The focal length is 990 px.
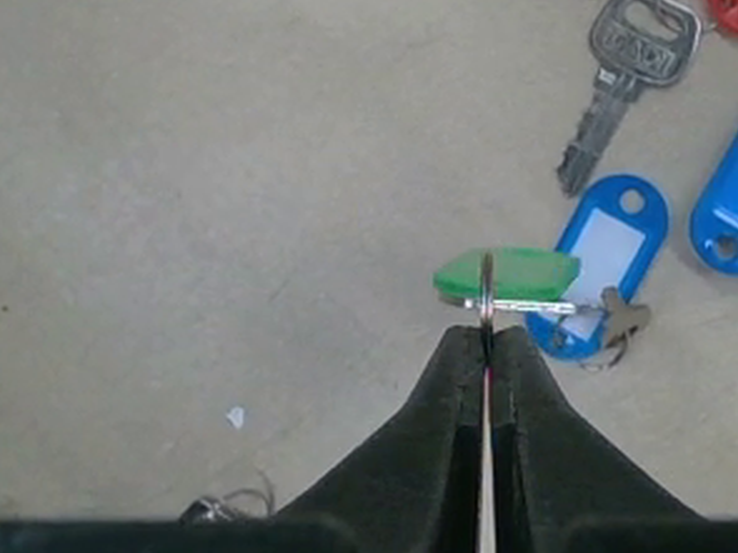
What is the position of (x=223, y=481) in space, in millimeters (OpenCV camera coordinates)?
(-38, 55, 271)

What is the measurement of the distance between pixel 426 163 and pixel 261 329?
62 millimetres

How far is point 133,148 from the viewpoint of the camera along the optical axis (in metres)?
0.270

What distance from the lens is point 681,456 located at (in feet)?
0.778

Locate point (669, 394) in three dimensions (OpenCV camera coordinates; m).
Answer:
(0.074, 0.029, 0.237)

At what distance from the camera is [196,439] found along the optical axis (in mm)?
272

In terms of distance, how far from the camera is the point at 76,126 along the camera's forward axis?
27.4cm

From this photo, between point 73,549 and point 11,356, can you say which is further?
point 11,356

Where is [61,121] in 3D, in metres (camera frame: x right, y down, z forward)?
(-0.082, -0.042, 0.275)

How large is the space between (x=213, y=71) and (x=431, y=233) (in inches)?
2.82

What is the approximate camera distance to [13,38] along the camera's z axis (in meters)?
0.276

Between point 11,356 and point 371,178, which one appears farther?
point 11,356

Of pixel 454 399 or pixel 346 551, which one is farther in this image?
pixel 454 399

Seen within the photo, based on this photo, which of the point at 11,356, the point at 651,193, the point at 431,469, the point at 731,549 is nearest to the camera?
the point at 731,549

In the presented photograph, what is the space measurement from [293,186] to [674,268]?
0.099 meters

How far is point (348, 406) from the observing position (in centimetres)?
26.0

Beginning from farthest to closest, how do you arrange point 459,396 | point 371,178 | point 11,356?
point 11,356 > point 371,178 > point 459,396

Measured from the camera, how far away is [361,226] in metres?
0.254

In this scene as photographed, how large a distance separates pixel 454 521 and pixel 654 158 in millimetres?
173

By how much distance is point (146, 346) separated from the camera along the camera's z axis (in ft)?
0.898

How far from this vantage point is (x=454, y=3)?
0.795 ft

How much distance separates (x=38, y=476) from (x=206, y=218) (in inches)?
3.46
